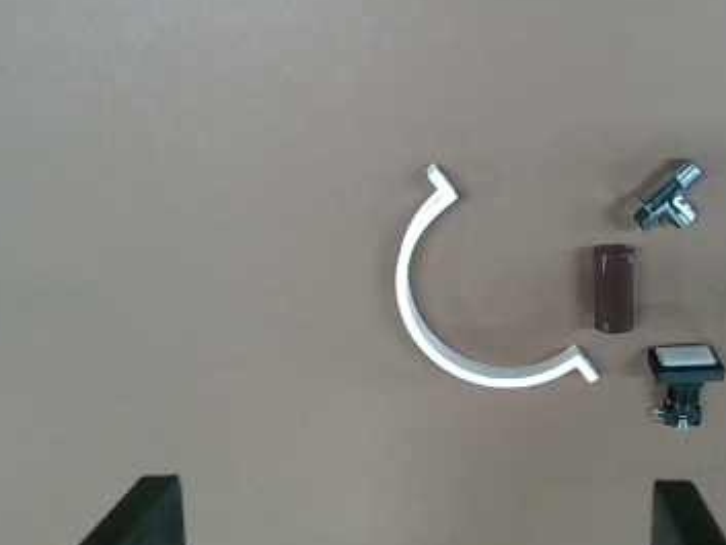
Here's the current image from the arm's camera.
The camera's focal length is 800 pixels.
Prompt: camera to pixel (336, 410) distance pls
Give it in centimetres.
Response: 64.0

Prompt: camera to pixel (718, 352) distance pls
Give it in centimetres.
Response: 58.9

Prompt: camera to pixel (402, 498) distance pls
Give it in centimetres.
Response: 65.5

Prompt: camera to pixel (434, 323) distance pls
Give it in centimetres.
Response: 61.1

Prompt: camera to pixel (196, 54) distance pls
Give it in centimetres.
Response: 57.6

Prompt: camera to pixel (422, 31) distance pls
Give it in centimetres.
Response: 55.1

